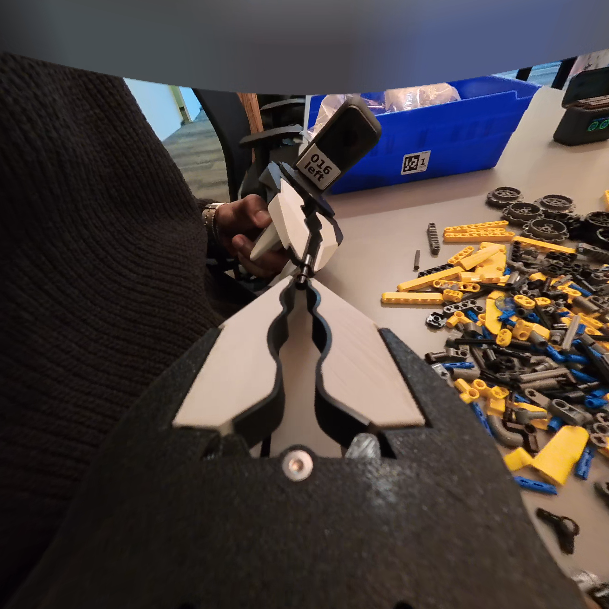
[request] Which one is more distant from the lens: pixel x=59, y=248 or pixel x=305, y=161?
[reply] pixel x=305, y=161
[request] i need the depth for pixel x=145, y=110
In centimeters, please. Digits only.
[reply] 359.1
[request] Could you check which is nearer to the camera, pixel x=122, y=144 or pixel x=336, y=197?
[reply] pixel x=122, y=144
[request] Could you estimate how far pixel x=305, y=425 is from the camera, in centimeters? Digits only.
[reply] 18.5
